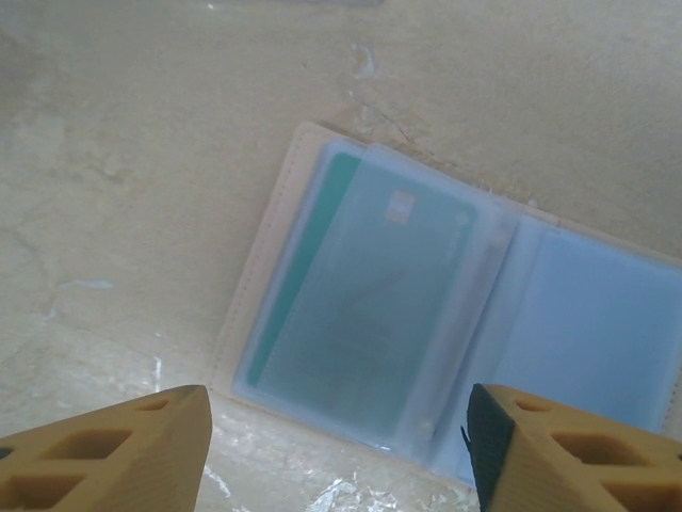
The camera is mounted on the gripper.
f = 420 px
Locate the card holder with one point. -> (597,341)
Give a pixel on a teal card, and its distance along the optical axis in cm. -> (362,288), 14.8 centimeters
